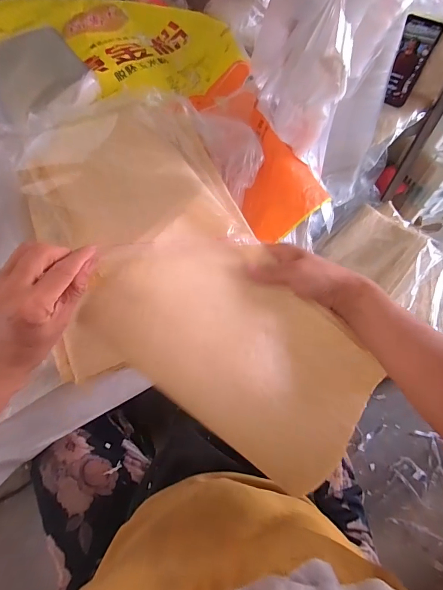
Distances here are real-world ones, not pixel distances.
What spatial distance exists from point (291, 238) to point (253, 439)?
33.9 centimetres

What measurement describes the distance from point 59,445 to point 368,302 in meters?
0.469

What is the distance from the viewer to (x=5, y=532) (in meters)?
0.873

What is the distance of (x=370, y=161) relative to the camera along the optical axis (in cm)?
66.8

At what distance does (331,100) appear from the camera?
0.440 metres

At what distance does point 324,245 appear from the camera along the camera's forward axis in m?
0.894

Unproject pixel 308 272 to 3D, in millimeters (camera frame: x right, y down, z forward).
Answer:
(95, -26, 366)

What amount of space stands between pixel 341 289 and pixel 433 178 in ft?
3.025

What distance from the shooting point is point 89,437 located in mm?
548

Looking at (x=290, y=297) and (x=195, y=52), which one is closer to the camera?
(x=290, y=297)

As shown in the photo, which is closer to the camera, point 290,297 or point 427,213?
point 290,297

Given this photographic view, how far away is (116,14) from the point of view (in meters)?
0.734

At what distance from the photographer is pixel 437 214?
4.198 feet

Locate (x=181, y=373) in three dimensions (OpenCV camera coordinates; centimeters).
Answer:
(-3.9, 7.6, 34.6)

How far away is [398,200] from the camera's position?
1.175 m

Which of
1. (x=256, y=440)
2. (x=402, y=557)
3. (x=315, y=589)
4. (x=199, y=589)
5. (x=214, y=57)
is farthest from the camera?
(x=402, y=557)

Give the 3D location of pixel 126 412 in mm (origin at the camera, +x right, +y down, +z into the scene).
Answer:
(-233, 285, 879)

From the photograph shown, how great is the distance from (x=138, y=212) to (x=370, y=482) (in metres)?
0.873

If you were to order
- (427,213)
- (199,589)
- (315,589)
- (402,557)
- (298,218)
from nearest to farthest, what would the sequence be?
(315,589), (199,589), (298,218), (402,557), (427,213)

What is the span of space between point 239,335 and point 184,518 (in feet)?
0.625

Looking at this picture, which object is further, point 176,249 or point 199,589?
point 176,249

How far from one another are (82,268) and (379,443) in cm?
93.1

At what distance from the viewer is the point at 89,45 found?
2.224 ft
